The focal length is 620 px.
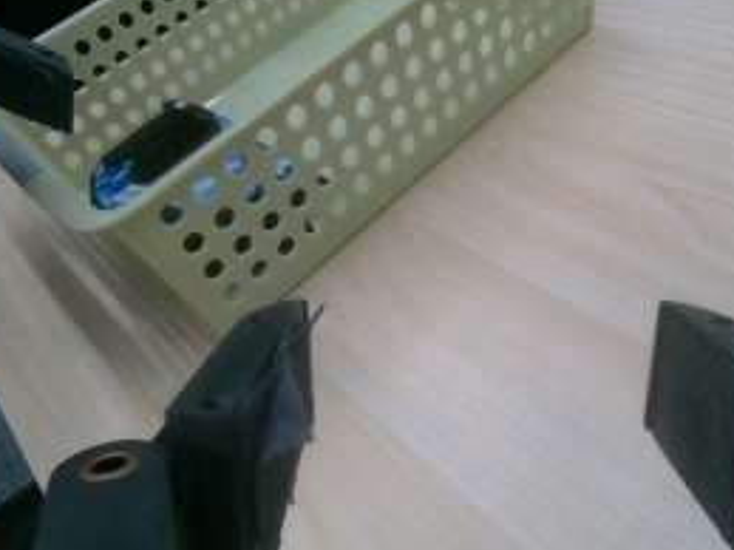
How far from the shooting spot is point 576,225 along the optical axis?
0.252 m

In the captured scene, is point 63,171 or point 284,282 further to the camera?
point 63,171

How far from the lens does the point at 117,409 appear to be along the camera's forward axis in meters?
0.272

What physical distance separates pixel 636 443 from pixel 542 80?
0.688 ft

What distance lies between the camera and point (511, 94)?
320mm

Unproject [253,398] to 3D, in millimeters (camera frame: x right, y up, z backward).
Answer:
(-13, -15, -73)

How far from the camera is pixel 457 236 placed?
271 millimetres

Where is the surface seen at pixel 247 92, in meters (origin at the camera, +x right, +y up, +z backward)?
(-0.077, 0.120, -0.419)

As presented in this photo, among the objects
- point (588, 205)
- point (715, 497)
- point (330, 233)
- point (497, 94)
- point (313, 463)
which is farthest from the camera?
point (497, 94)

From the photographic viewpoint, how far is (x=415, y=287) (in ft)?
0.852

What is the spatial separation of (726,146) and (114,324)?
29.3 centimetres

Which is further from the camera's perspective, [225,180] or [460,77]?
[460,77]

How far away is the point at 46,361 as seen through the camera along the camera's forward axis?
30.9cm

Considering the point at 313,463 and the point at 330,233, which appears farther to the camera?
the point at 330,233

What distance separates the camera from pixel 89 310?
32.4cm

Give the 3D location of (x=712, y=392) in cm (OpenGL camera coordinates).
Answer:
(4.7, -1.6, -7.8)

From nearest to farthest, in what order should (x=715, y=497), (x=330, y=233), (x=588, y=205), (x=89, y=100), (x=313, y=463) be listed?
(x=715, y=497) < (x=313, y=463) < (x=588, y=205) < (x=330, y=233) < (x=89, y=100)

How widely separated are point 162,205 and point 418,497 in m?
0.132

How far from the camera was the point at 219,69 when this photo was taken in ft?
1.389

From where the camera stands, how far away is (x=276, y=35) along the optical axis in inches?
17.22

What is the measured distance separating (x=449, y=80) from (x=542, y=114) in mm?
54

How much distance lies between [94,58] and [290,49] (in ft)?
0.412

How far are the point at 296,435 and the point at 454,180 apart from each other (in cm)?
22.9
